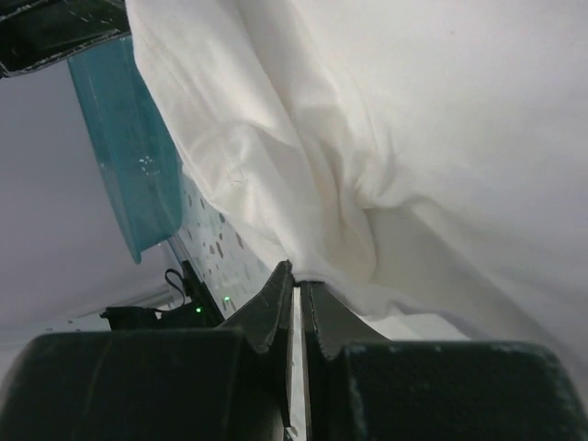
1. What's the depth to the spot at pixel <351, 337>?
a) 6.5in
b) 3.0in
b)
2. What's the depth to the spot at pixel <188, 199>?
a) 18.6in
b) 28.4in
a)
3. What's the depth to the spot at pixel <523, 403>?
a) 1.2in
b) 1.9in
a)
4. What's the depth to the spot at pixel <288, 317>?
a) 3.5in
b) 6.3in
a)
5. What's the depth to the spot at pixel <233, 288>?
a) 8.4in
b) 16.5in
b)
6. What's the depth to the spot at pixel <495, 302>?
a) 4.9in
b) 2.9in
a)
